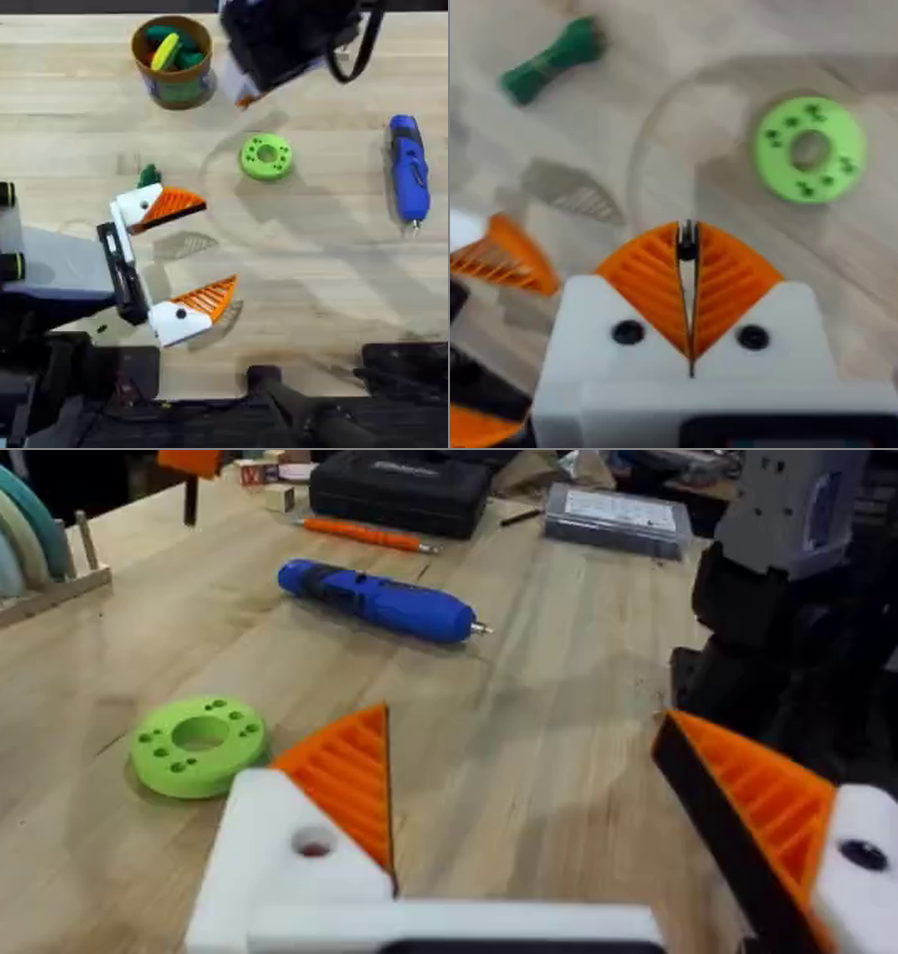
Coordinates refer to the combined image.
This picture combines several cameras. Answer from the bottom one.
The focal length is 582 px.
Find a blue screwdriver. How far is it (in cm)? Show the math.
Position in the image: (380, 599)
Edge pixels: (278, 572), (486, 630)
Apparent size = √((486 - 278)² + (630 - 572)²) = 216 px
True size ≈ 22.1 cm
Distance from the camera = focal length × true size / apparent size = 582 × 22.1 / 216 = 59.5 cm
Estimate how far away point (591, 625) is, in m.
0.61
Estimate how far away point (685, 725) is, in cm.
17.2
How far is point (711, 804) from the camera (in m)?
0.16
